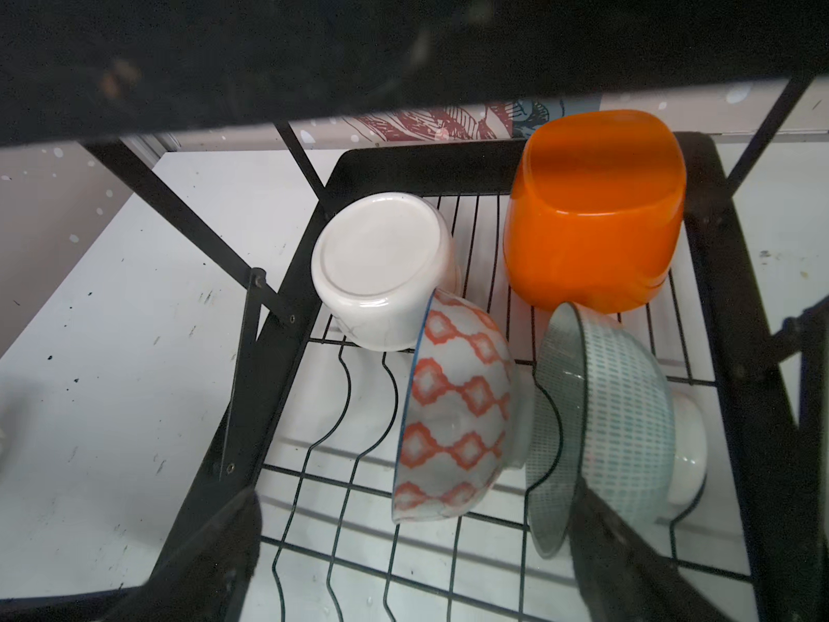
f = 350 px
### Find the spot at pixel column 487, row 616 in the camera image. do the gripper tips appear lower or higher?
The gripper tips are higher in the camera image.

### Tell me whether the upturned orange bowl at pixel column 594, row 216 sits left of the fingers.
no

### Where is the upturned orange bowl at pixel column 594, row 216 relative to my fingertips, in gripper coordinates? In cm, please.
Move the gripper 10 cm to the right, 4 cm up and 12 cm forward.

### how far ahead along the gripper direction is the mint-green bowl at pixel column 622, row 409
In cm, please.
3 cm in the pointing direction.

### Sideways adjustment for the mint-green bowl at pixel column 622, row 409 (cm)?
8 cm to the right or so.

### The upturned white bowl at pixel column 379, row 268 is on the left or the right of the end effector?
Pretty sure it's left.

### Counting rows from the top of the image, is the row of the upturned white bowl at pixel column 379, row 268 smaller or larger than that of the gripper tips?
The row number is smaller for the upturned white bowl at pixel column 379, row 268.

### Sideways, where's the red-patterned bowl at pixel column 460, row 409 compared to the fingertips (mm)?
About 19 mm to the right.

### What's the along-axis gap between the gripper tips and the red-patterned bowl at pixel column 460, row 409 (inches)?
Around 2 in forward.

